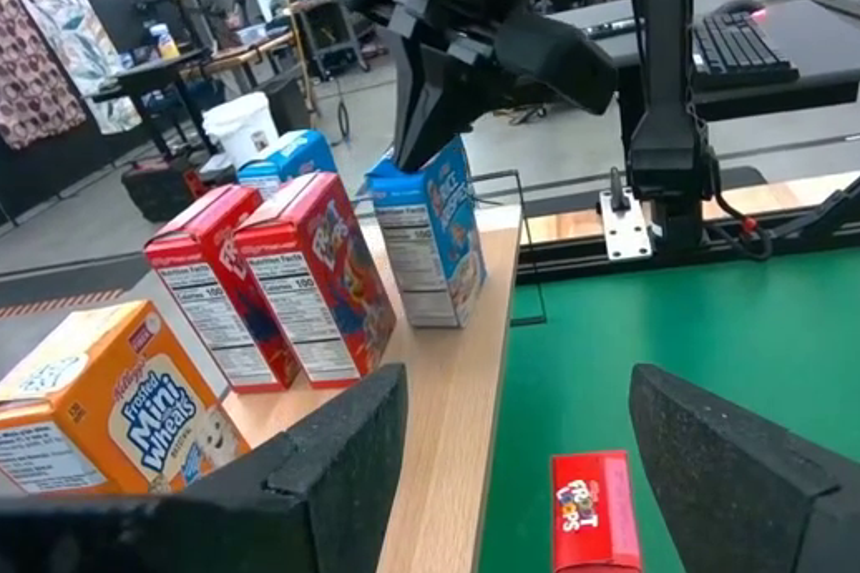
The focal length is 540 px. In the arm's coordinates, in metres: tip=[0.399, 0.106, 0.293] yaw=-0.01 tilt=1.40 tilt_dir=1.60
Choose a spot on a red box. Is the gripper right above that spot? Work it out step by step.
Red box: at (210, 281)
Spot straight below the gripper: below the picture
Offset right in the picture ≈ -0.181 m
Offset up in the picture ≈ 0.193 m
Picture right, in the arm's axes = (cos(yaw), sin(yaw)) = (cos(-0.01), sin(-0.01)) = (1.000, -0.010)
Picture up, in the arm's axes = (-sin(yaw), cos(yaw)) = (0.010, 1.000)
Move = offset right · picture right + offset up · picture up = -0.181 · (1.000, -0.010) + 0.193 · (0.010, 1.000) = (-0.179, 0.195) m
Target = tip + move = (0.399, 0.106) + (-0.179, 0.195) = (0.220, 0.301) m
Distance to move = √((-0.179)² + 0.195²) = 0.265 m
Lined up (within 0.02 m)? 0.265 ≥ 0.02, so no
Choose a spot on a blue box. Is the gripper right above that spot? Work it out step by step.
Blue box: at (298, 155)
Spot straight below the gripper: below the picture
Offset right in the picture ≈ -0.149 m
Offset up in the picture ≈ 0.321 m
Picture right, in the arm's axes = (cos(yaw), sin(yaw)) = (cos(-0.01), sin(-0.01)) = (1.000, -0.010)
Picture up, in the arm's axes = (-sin(yaw), cos(yaw)) = (0.010, 1.000)
Move = offset right · picture right + offset up · picture up = -0.149 · (1.000, -0.010) + 0.321 · (0.010, 1.000) = (-0.146, 0.322) m
Target = tip + move = (0.399, 0.106) + (-0.146, 0.322) = (0.253, 0.428) m
Distance to move = √((-0.146)² + 0.322²) = 0.354 m
Lined up (within 0.02 m)? 0.354 ≥ 0.02, so no
